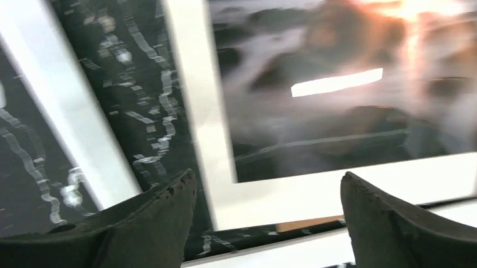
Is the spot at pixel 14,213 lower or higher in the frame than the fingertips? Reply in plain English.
The spot at pixel 14,213 is lower in the frame.

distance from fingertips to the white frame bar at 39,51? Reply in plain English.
16.9 cm.

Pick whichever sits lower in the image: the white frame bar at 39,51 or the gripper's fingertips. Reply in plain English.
In the image, the gripper's fingertips appear lower than the white frame bar at 39,51.

